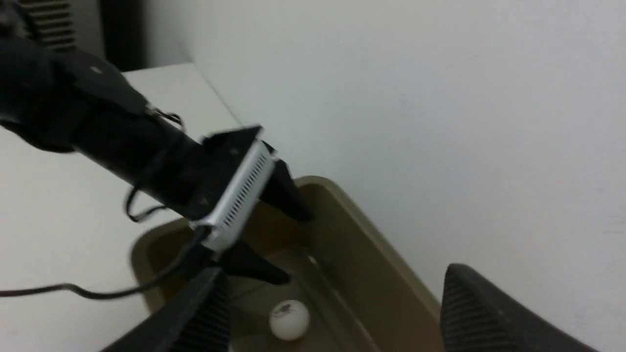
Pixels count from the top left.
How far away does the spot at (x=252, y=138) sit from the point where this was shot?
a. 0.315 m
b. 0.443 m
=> a
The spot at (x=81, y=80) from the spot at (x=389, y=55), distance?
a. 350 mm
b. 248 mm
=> b
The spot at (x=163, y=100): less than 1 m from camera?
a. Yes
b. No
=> a
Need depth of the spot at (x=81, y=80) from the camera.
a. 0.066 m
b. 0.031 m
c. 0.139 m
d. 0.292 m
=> d
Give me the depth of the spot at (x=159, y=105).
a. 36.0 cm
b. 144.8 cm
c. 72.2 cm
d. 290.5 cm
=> c
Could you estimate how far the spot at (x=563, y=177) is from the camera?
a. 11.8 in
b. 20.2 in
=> a
